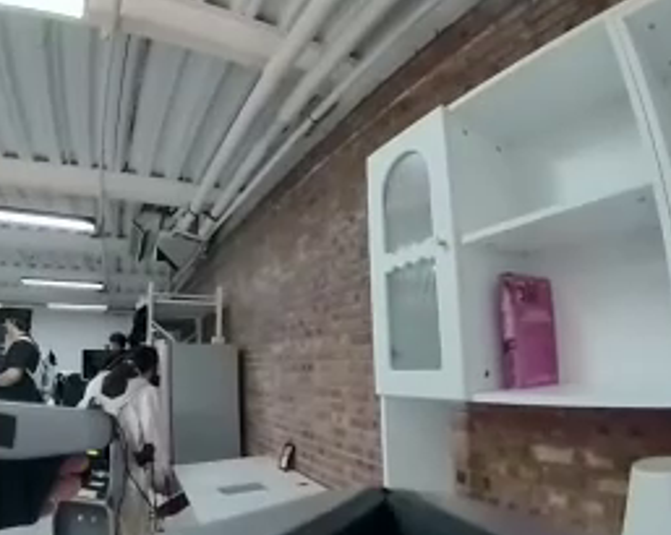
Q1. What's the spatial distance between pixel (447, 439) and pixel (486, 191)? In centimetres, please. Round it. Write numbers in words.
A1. sixty-eight centimetres

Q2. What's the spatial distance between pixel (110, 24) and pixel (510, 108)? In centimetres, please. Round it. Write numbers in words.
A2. one hundred fifty-six centimetres

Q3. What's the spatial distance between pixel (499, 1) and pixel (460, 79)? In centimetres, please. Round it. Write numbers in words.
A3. thirty centimetres

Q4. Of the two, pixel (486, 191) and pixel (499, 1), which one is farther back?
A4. pixel (499, 1)

